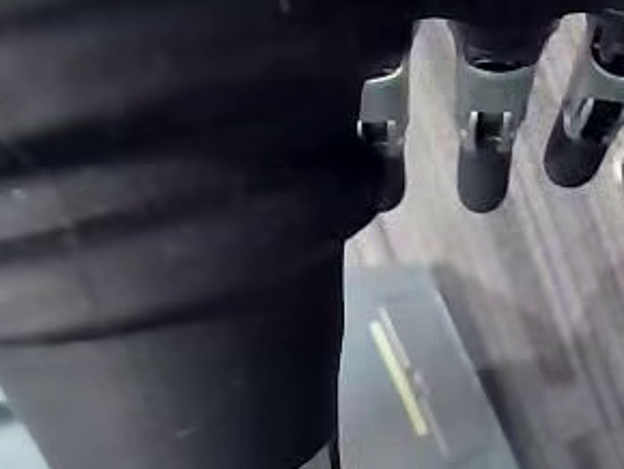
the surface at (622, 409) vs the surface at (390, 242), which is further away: the surface at (390, 242)
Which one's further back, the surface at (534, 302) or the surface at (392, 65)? the surface at (534, 302)
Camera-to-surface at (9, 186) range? 5.5cm
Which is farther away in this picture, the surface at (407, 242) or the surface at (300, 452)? the surface at (407, 242)
